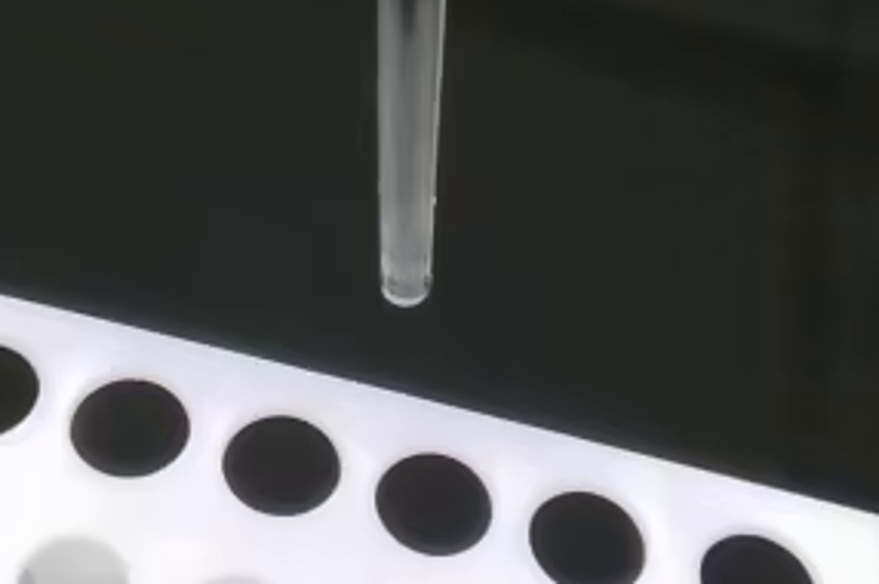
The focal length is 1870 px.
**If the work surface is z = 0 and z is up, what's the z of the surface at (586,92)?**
0.0 cm

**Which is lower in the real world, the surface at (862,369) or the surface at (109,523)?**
the surface at (862,369)

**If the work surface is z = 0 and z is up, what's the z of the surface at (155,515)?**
8.7 cm

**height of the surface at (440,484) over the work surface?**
8.2 cm

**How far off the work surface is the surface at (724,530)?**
8.9 cm

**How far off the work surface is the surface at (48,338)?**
8.7 cm

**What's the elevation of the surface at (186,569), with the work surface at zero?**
8.7 cm

